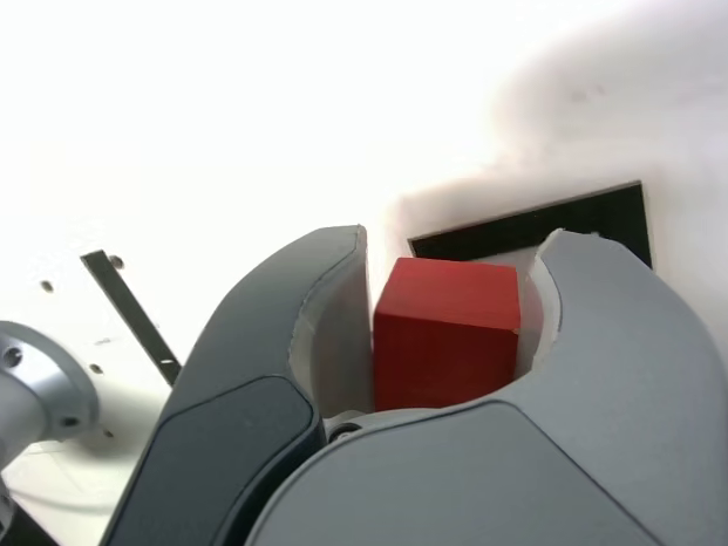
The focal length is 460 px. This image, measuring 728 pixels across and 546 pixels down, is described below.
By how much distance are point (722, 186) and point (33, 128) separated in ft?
1.030

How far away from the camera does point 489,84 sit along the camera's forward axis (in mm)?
174

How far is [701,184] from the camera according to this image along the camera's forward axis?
0.570 ft

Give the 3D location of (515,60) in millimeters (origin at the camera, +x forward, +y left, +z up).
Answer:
(168, -56, 79)

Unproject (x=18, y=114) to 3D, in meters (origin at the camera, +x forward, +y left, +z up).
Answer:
(0.229, 0.175, 0.081)

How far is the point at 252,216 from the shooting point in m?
0.226

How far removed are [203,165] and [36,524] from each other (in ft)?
1.566

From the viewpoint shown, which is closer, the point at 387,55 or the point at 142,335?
the point at 387,55

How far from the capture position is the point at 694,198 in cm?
17.7

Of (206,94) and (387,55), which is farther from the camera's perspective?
(206,94)

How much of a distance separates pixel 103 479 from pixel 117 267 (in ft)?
0.766

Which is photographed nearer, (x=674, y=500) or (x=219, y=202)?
(x=674, y=500)

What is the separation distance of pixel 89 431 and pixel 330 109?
12.68 inches

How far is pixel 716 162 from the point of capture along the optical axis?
169 mm

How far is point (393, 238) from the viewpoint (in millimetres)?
215

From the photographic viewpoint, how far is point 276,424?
0.222 ft

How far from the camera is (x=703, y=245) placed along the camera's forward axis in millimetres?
184

